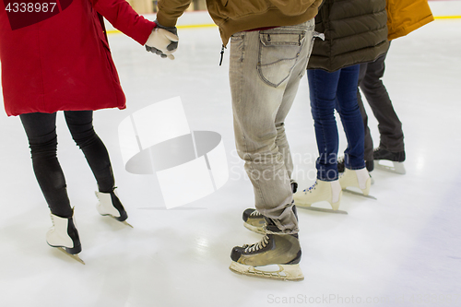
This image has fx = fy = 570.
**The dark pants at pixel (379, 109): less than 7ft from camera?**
no

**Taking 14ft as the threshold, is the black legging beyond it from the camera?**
no

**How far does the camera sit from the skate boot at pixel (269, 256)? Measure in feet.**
From the viewpoint of this photo, the skate boot at pixel (269, 256) is 8ft away.

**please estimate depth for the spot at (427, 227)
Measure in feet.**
The camera is separated from the spot at (427, 227) by 9ft.

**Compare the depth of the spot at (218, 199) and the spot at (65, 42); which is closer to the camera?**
Of the spot at (218, 199) and the spot at (65, 42), the camera is closer to the spot at (65, 42).

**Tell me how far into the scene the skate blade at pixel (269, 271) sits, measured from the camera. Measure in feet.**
Measured from the camera, the skate blade at pixel (269, 271) is 8ft away.

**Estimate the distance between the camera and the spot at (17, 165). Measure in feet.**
From the lens, the spot at (17, 165) is about 11ft away.

